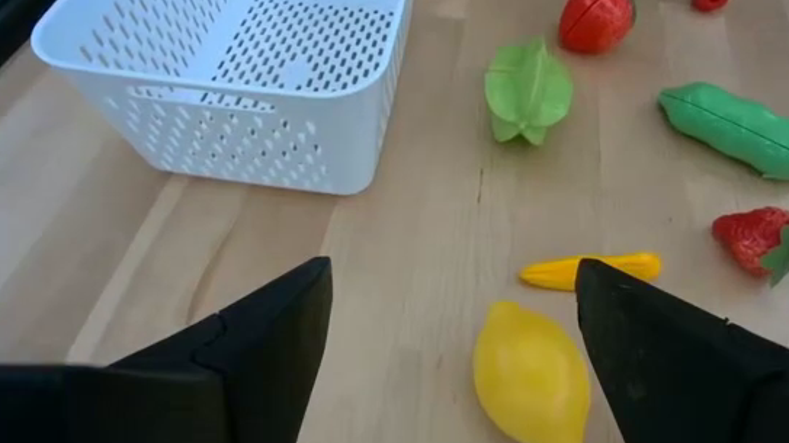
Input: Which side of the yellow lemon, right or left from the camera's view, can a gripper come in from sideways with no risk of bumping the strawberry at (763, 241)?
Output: Left.
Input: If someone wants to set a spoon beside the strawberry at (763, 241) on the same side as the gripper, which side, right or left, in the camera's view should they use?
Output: Left.
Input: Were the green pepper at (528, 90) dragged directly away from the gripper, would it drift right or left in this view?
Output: Right.
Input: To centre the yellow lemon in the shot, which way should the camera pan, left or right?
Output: Right.
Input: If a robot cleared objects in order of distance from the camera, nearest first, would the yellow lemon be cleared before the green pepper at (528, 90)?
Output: Yes.
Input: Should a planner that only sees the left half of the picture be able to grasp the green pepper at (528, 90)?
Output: No.
